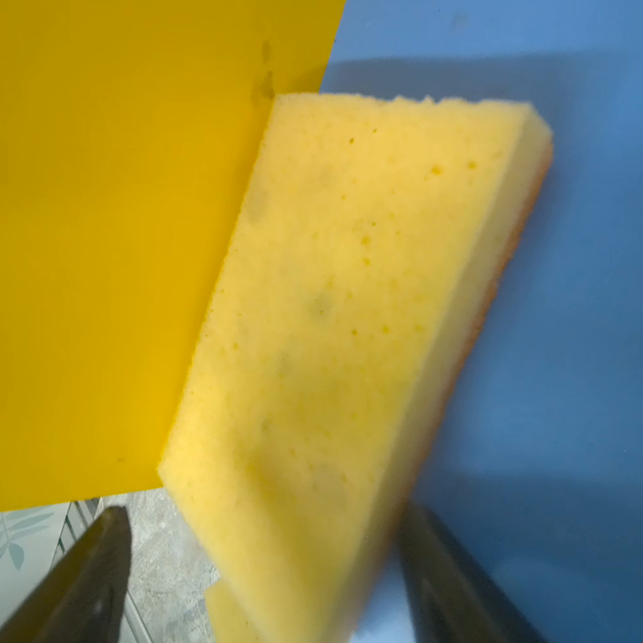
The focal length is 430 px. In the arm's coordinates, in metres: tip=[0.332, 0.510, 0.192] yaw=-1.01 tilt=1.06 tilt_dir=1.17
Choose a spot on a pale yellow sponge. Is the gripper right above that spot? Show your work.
Pale yellow sponge: pixel (347, 297)
Going straight down, the gripper lands at: (284, 525)
Offset right in the image ≈ 0.023 m
Offset up in the image ≈ 0.046 m
Image right, in the arm's axes = (cos(yaw), sin(yaw)) = (cos(-1.01), sin(-1.01)) = (0.532, -0.847)
Image up, in the arm's axes = (-sin(yaw), cos(yaw)) = (0.847, 0.532)
Move = offset right * image right + offset up * image up = 0.023 * (0.532, -0.847) + 0.046 * (0.847, 0.532) = (0.051, 0.005) m
Goal = tip + move = (0.332, 0.510) + (0.051, 0.005) = (0.383, 0.515) m
Length of the move = sqrt(0.051^2 + 0.005^2) = 0.051 m
Lined up (within 0.02 m)? 0.051 >= 0.02, so no
